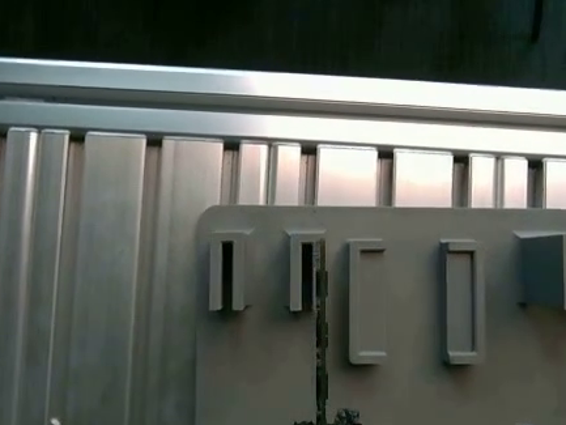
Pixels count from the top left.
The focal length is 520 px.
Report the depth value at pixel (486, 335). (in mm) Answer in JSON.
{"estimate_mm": 254}
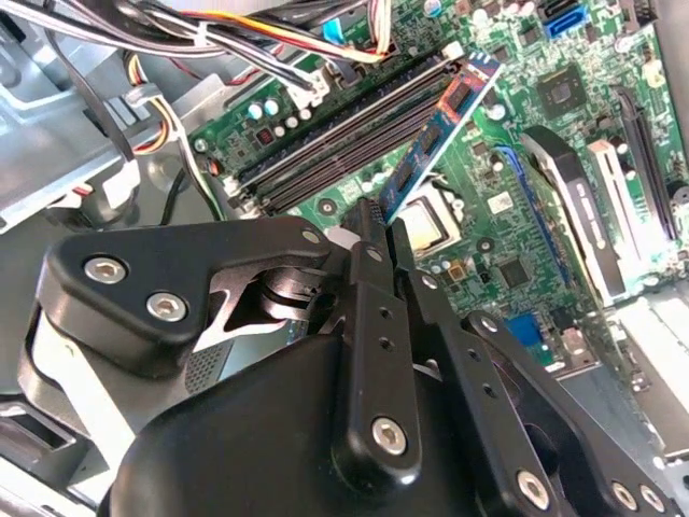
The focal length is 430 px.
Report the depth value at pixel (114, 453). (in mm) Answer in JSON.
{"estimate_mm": 67}
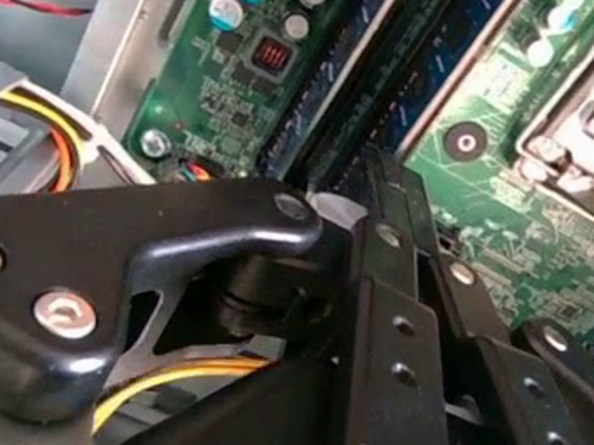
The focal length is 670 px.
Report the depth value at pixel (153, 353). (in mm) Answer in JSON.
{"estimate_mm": 102}
